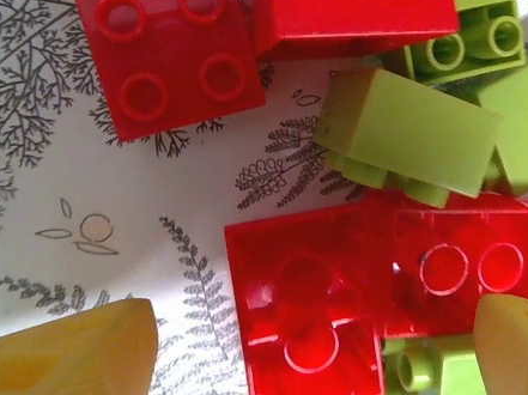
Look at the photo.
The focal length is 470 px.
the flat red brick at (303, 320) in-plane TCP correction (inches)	left by 0.1; down by 0.4
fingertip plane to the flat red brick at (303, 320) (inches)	0.3
